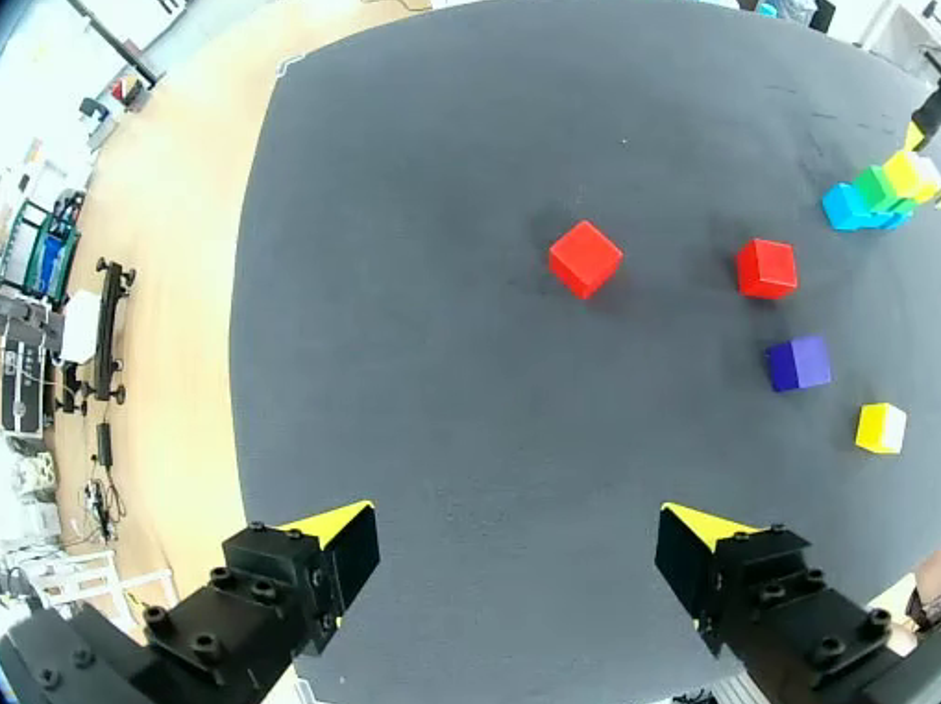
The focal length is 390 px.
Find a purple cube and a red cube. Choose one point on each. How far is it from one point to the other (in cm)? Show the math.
Purple cube: pixel (799, 363), depth ≈ 18.8 cm
Red cube: pixel (585, 257), depth ≈ 20.8 cm
Offset in the image plane ≈ 14.4 cm
Depth offset = 20.8 − 18.8 = 2.0 cm
Straight-line distance = √(offset in the image plane² + depth offset²) = √(14.4² + 2.0²) = 14.5 cm
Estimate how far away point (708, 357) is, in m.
0.223
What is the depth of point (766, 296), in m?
0.220
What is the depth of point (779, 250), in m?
0.199
